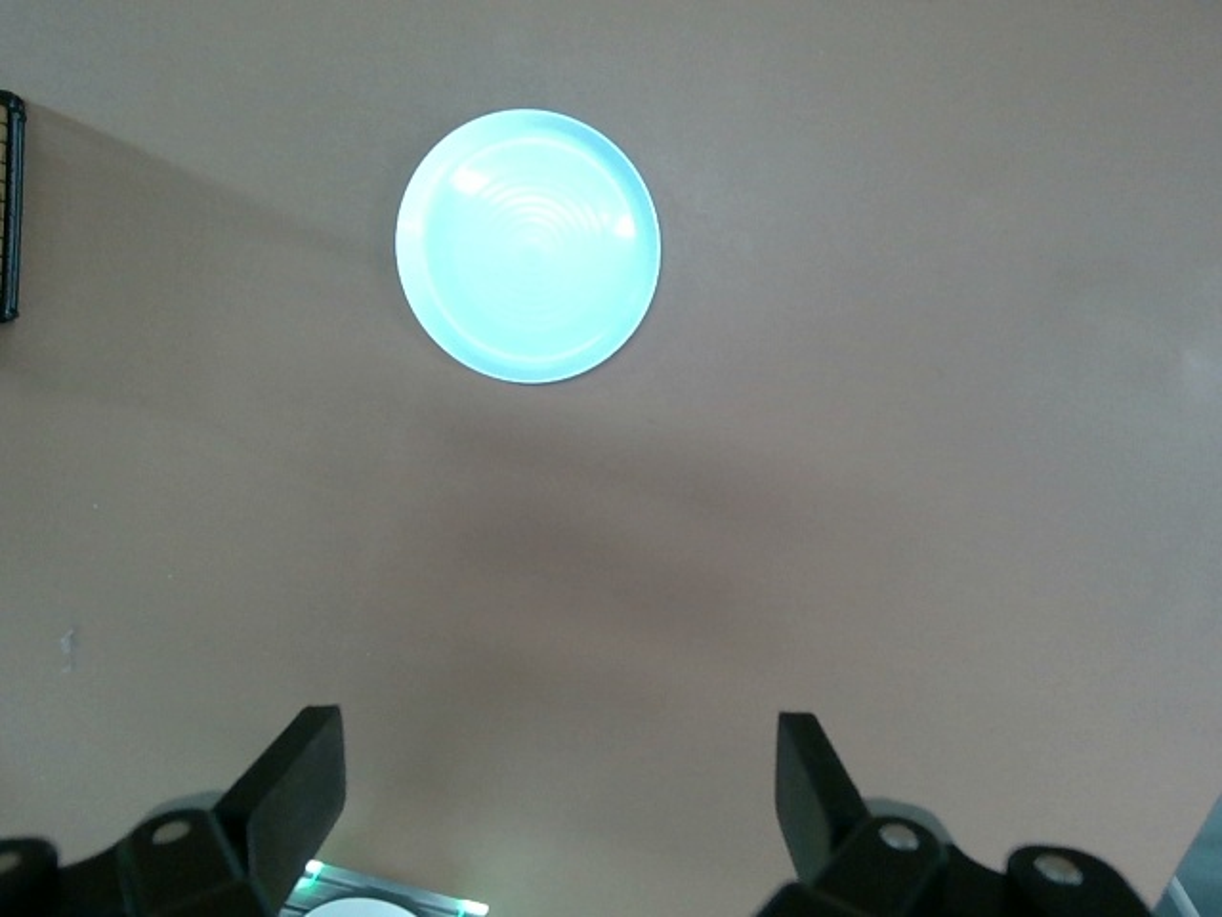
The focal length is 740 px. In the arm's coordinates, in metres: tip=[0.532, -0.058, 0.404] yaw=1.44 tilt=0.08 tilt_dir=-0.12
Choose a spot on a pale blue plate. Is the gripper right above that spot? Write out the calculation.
Pale blue plate: at (527, 239)
Where the gripper would land: (595, 434)
Offset right in the picture ≈ -0.045 m
Offset up in the picture ≈ 0.142 m
Picture right, in the arm's axes = (cos(yaw), sin(yaw)) = (cos(1.44), sin(1.44)) = (0.130, 0.991)
Picture up, in the arm's axes = (-sin(yaw), cos(yaw)) = (-0.991, 0.130)
Move = offset right * picture right + offset up * picture up = -0.045 * (0.130, 0.991) + 0.142 * (-0.991, 0.130) = (-0.147, -0.026) m
New position = tip + move = (0.532, -0.058) + (-0.147, -0.026) = (0.385, -0.084) m
Length of the move = sqrt((-0.147)^2 + (-0.026)^2) = 0.149 m
Lined up (within 0.02 m)? 0.149 >= 0.02, so no
